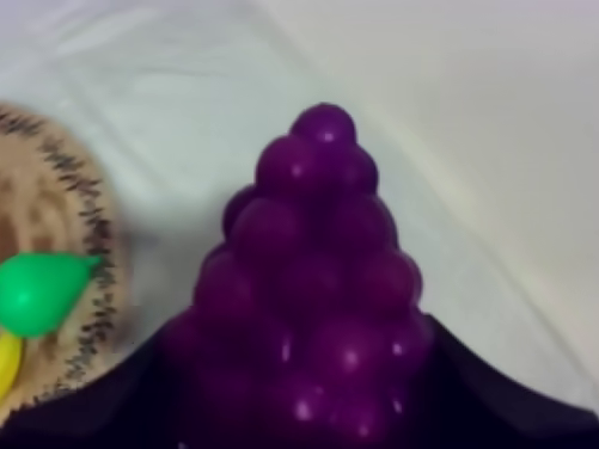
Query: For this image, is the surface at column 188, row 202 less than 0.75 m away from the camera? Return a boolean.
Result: True
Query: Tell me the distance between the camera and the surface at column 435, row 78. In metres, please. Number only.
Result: 0.391
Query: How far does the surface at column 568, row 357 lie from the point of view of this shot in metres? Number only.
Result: 0.459
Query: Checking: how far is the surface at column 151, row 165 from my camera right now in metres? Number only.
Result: 0.382
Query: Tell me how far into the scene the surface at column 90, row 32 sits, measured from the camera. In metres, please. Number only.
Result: 0.395
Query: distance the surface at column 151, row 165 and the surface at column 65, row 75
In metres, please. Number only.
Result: 0.127
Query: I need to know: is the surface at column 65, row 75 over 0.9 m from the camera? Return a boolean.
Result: False
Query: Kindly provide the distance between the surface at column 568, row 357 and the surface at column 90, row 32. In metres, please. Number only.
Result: 0.623
